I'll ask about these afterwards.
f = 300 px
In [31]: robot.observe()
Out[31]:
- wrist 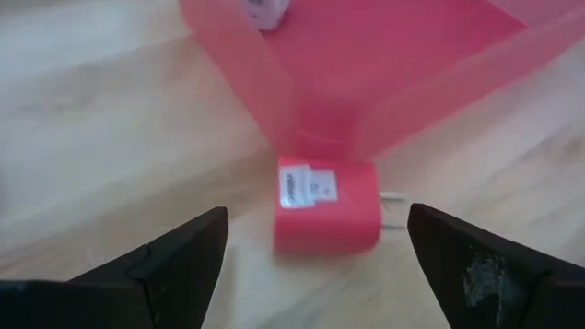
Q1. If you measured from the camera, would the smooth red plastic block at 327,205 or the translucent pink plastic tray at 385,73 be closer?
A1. The smooth red plastic block

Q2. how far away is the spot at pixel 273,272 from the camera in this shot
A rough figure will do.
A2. 12 centimeters

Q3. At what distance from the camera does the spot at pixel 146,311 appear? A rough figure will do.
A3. 6 centimeters

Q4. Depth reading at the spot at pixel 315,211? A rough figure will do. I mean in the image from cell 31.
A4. 10 centimeters

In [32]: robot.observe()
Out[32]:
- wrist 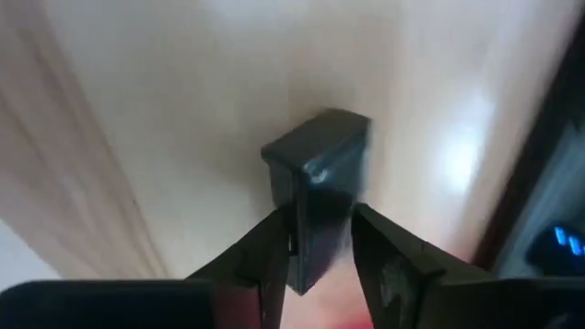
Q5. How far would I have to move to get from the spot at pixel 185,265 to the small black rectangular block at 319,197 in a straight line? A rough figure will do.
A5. 7 centimeters

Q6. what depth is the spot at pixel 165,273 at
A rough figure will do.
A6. 12 centimeters

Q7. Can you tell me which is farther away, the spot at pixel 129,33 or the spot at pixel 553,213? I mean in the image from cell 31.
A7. The spot at pixel 129,33

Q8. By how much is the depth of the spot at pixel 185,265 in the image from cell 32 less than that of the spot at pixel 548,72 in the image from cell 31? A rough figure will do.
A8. 9 centimeters

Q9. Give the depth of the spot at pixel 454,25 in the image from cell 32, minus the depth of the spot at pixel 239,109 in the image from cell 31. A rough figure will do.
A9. -6 centimeters

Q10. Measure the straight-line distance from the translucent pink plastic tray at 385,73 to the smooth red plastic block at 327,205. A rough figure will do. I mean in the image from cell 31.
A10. 13 centimeters

